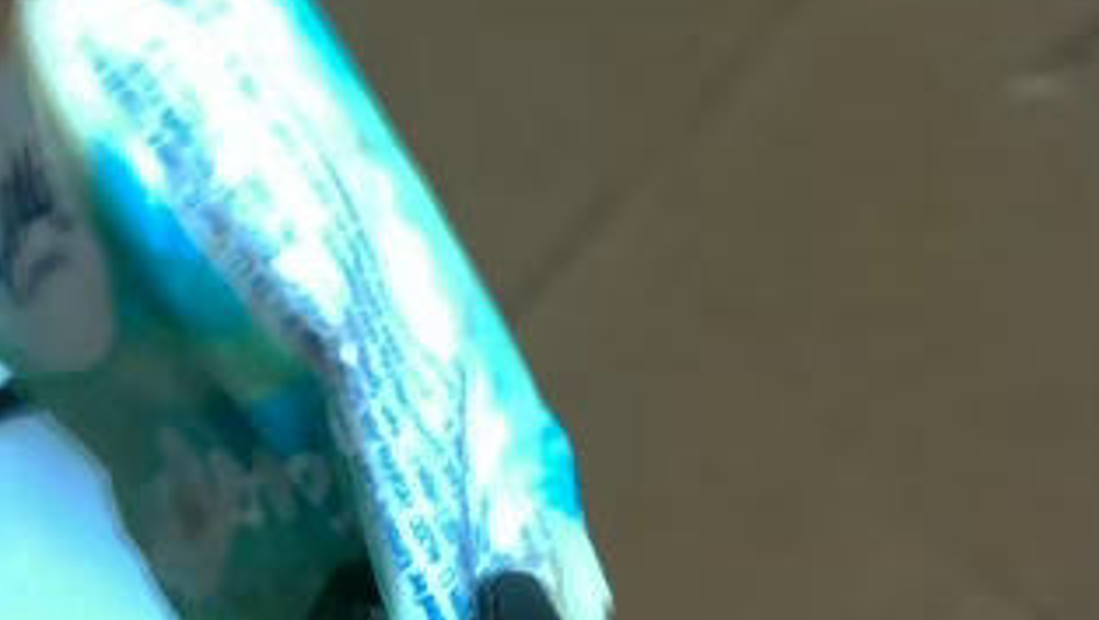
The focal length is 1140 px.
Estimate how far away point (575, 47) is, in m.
0.231
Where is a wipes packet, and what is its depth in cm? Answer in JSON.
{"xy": [201, 264], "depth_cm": 8.7}
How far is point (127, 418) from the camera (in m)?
0.099
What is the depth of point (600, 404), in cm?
27.3
